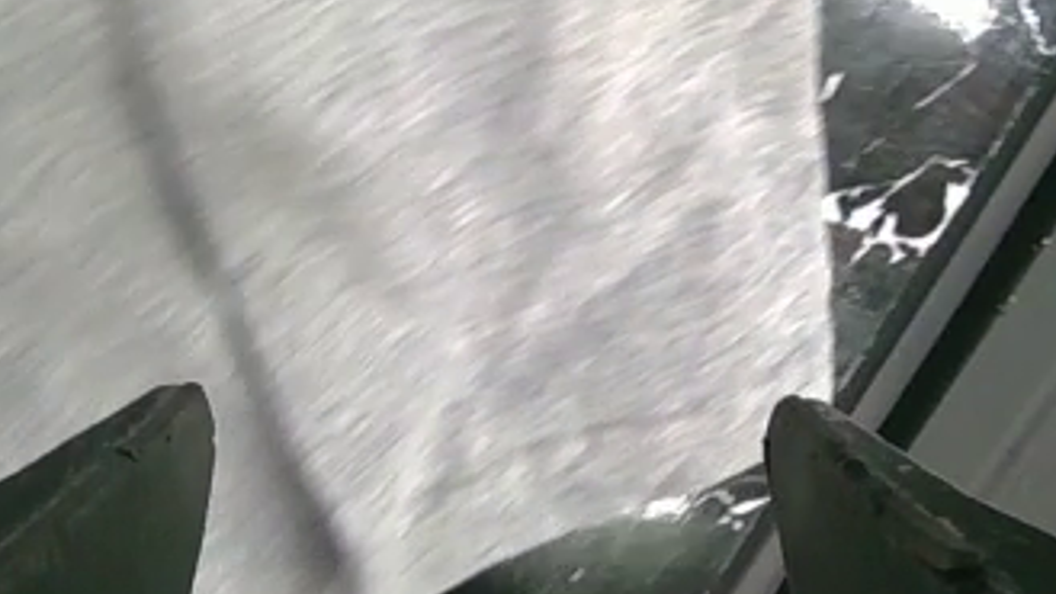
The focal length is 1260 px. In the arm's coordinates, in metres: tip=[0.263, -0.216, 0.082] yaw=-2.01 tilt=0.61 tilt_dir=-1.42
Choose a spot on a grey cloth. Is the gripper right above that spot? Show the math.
Grey cloth: at (418, 152)
Where the gripper would land: (283, 203)
Offset right in the image ≈ 0.023 m
Offset up in the image ≈ 0.004 m
Image right, in the arm's axes = (cos(yaw), sin(yaw)) = (cos(-2.01), sin(-2.01)) = (-0.425, -0.905)
Image up, in the arm's axes = (-sin(yaw), cos(yaw)) = (0.905, -0.425)
Move = offset right · image right + offset up · image up = 0.023 · (-0.425, -0.905) + 0.004 · (0.905, -0.425) = (-0.006, -0.023) m
New position = tip + move = (0.263, -0.216) + (-0.006, -0.023) = (0.257, -0.239) m
Length of the move = √((-0.006)² + (-0.023)²) = 0.024 m
Lined up (within 0.02 m)? 0.024 ≥ 0.02, so no
